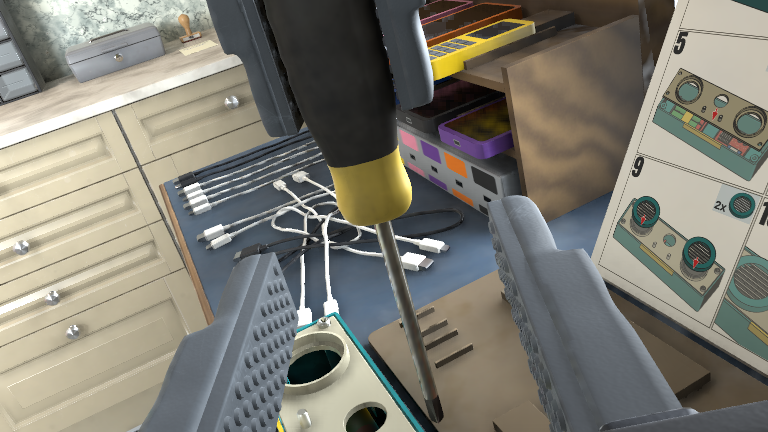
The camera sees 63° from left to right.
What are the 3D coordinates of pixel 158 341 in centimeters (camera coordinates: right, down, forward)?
(-59.1, 32.9, 165.9)

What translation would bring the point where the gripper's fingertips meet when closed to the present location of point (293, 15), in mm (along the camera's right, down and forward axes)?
(-27, -67, 25)

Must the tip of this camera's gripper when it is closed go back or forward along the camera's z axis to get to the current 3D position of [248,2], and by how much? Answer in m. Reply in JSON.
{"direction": "forward", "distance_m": 0.031}

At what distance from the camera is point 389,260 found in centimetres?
22.9

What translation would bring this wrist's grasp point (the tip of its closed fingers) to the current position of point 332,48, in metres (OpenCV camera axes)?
(-0.016, -0.059, 0.030)

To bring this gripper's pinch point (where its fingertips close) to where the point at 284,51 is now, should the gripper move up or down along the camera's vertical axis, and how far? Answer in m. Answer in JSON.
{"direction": "up", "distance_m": 0.059}

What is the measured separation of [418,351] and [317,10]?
13.5cm

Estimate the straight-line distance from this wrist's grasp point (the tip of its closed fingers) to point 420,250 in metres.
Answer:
0.433

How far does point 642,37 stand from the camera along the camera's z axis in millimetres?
544

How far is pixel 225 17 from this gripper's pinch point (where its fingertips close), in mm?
90

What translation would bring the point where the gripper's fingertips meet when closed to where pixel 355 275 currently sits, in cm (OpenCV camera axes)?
(-2.7, 4.3, 42.2)

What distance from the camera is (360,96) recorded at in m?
0.189

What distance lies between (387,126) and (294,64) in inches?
1.35

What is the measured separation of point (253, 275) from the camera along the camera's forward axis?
14.1cm

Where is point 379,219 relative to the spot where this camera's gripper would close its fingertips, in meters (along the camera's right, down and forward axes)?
(-0.003, -0.010, 0.059)

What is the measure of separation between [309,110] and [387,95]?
0.024 m

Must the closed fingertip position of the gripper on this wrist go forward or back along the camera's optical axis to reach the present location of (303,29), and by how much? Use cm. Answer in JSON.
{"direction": "forward", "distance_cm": 2.7}

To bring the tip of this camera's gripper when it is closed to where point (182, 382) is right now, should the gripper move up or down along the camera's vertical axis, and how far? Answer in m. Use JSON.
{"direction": "down", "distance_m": 0.018}

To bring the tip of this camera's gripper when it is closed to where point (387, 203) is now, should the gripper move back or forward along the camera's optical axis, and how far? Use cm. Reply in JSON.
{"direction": "forward", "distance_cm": 5.6}

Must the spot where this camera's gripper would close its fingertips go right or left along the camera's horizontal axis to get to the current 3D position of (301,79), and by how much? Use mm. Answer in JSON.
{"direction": "left", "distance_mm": 26}
